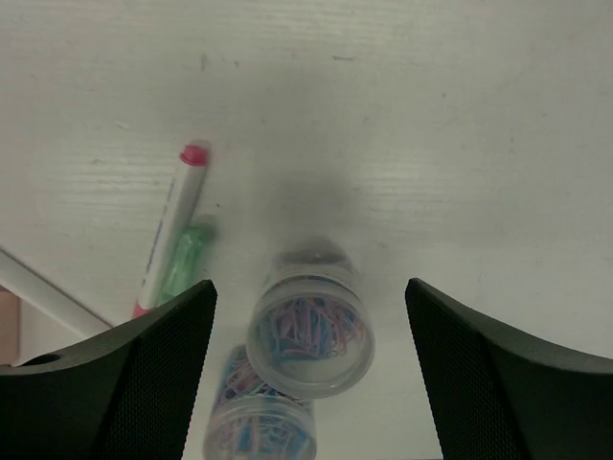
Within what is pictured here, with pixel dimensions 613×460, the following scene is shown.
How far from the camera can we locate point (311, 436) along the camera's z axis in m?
0.195

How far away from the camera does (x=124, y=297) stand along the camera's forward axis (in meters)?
0.210

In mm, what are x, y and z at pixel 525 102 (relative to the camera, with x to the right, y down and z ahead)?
(103, -65, 182)

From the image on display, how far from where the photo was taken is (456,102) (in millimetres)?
180

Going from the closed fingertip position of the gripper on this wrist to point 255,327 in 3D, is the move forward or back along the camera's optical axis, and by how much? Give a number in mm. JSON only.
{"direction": "forward", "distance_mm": 22}

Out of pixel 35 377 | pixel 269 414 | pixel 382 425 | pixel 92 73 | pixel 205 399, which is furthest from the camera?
pixel 382 425

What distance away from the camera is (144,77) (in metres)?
0.166

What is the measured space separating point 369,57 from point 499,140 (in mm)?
78

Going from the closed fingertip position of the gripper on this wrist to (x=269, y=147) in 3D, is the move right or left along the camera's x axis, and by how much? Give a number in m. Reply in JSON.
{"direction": "left", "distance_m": 0.020}

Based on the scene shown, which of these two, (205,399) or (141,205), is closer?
(141,205)

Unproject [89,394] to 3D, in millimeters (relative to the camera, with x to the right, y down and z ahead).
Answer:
(-41, 29, 68)

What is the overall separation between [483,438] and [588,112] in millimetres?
176

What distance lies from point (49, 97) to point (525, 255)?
25.7cm

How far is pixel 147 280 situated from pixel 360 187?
0.123 meters

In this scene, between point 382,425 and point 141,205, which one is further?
point 382,425

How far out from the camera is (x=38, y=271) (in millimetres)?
200

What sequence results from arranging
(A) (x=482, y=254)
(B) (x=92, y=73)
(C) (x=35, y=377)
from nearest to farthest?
(C) (x=35, y=377) < (B) (x=92, y=73) < (A) (x=482, y=254)

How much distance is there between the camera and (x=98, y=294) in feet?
0.682

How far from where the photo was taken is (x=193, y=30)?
0.161 meters

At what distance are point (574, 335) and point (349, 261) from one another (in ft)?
0.531

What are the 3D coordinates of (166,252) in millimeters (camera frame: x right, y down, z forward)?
(-77, 9, 194)

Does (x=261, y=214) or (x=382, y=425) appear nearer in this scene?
(x=261, y=214)

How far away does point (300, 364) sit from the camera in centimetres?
18.0

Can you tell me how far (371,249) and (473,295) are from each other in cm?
7.2

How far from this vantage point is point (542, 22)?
0.168 meters

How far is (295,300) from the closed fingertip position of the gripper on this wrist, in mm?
21

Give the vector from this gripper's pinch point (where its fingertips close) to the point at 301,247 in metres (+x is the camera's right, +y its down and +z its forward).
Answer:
(-0.006, -0.012, 0.055)
